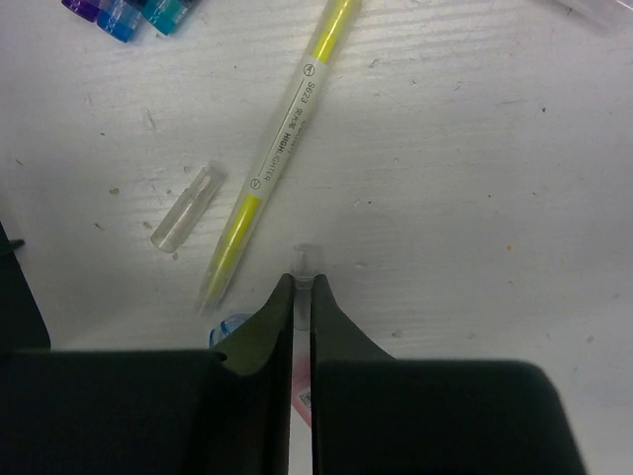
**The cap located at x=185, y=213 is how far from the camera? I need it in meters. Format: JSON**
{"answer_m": 0.142}

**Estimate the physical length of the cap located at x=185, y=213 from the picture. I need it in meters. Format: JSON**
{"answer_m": 0.038}

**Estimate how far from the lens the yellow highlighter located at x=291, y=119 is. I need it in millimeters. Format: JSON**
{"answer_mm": 129}

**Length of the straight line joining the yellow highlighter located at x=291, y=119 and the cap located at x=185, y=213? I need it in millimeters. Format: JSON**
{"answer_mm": 52}

